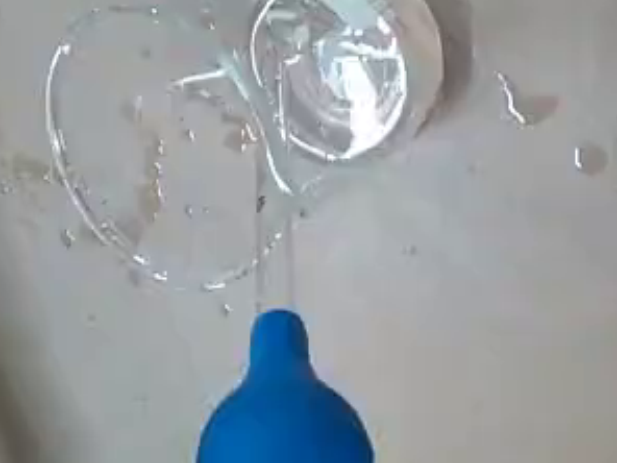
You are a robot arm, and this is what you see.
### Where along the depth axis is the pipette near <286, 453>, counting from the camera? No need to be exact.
14 centimeters

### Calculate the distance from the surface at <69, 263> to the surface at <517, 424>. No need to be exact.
28 centimeters

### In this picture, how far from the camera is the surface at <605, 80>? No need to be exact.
28 centimeters

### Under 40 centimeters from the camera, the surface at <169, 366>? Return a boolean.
false

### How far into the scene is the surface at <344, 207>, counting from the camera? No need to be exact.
37 centimeters

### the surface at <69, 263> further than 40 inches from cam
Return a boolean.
false

